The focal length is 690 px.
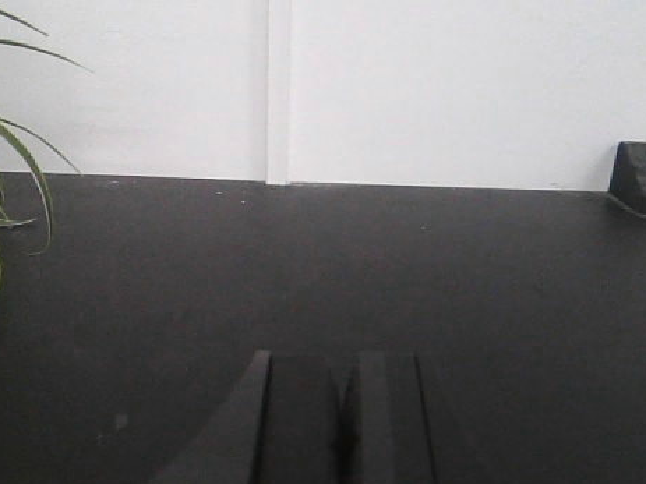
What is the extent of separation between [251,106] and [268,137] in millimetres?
40

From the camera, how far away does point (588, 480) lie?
0.37m

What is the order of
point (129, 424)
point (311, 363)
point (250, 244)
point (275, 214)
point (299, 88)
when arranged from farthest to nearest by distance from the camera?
point (299, 88) → point (275, 214) → point (250, 244) → point (129, 424) → point (311, 363)

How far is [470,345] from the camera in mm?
497

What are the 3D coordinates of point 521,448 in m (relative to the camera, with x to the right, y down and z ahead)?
(0.111, 0.116, 0.389)

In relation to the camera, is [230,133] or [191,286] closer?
[191,286]

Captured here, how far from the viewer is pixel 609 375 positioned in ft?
1.53

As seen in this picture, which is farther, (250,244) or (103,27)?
(103,27)

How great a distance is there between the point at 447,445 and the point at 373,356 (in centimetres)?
2.4

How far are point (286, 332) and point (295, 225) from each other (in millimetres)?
223

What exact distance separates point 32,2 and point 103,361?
1.590 ft

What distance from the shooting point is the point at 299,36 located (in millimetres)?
790

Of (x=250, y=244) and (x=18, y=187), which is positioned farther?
(x=18, y=187)

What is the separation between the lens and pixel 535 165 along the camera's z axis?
86.3 centimetres

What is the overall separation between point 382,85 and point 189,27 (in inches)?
9.06

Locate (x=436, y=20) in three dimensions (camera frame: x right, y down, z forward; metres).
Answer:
(0.130, -0.256, 0.792)

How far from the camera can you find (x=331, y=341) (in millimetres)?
495

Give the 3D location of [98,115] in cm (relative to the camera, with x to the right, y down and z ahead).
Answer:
(-25.7, -14.6, 80.6)

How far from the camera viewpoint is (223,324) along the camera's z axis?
1.676 feet

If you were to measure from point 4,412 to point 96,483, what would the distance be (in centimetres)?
8.9

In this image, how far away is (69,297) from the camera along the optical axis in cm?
54.0

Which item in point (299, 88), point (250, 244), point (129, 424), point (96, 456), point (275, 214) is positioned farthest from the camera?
point (299, 88)

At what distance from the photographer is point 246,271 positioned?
60.0cm
